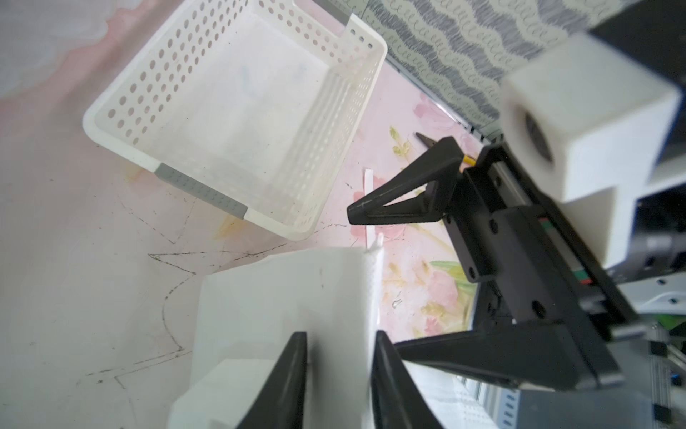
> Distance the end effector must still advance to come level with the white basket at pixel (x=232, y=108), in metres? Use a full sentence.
In the pointing direction, the distance still to close between the jaws and the white basket at pixel (x=232, y=108) is 0.283 m.
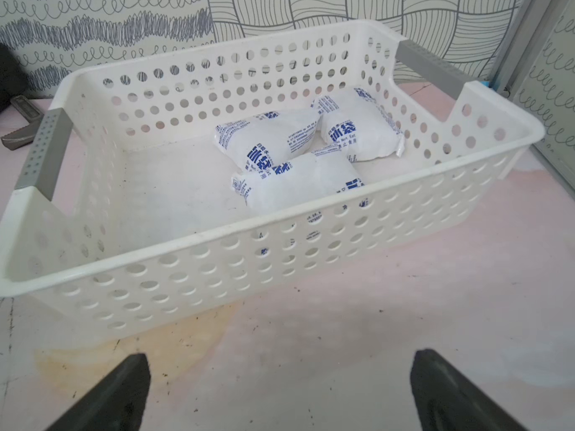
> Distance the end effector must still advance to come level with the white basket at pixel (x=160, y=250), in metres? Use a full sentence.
In the pointing direction, the distance still to close between the jaws and the white basket at pixel (x=160, y=250) is 0.041 m.
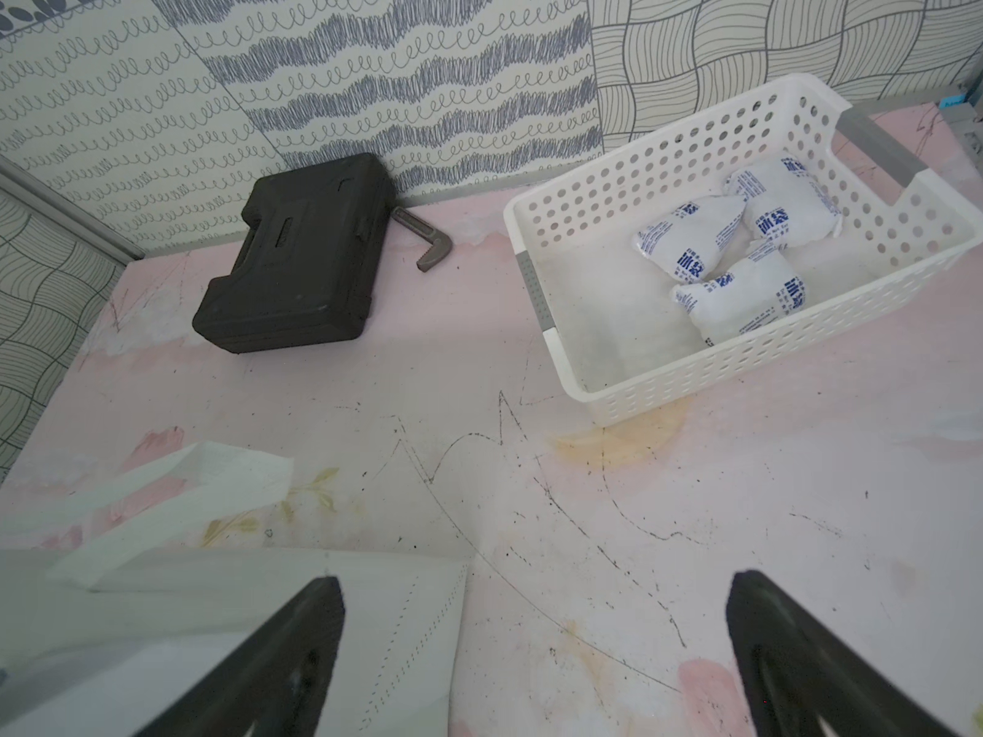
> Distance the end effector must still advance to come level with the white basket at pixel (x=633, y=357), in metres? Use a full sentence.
In the pointing direction, the distance still to close between the jaws and the white basket at pixel (x=633, y=357) is 0.278 m.
